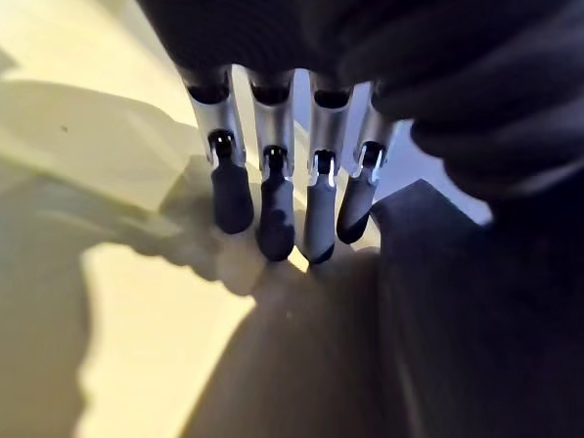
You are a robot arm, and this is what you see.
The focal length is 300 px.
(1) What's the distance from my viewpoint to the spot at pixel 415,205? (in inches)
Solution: Roughly 3.9 in.
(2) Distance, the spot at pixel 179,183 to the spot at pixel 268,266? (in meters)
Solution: It comes to 0.035 m.
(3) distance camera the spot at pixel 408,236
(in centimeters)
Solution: Maybe 8.9 cm.
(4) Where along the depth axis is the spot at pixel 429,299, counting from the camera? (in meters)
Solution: 0.071 m, roughly.
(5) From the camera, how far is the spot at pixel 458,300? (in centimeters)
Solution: Looks like 6.7 cm.
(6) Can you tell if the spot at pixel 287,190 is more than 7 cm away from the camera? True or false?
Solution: True.
